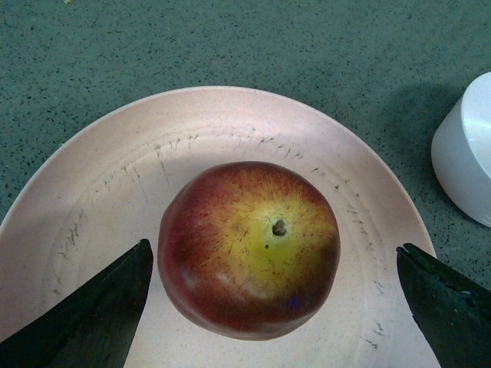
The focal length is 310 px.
* **the apple distance to camera (cm):** 10.5
* **the apple breadth (cm):** 7.1
* **sensor-to-plate distance (cm):** 17.6
* **range to the bowl at <461, 145> (cm):** 18.5
